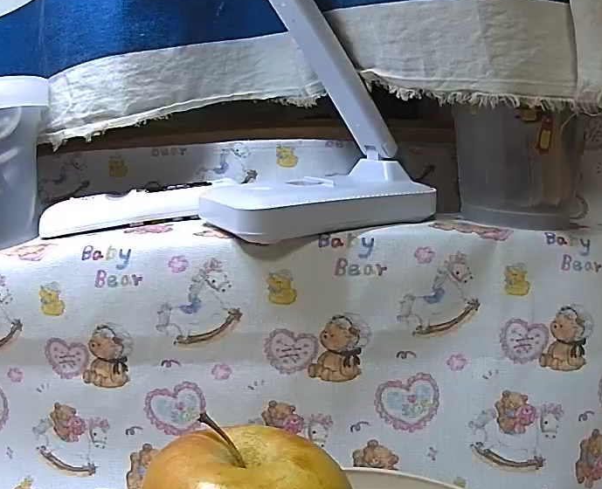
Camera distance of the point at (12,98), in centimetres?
29.1 cm

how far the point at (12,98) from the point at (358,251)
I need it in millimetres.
232 mm

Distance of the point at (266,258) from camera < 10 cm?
no

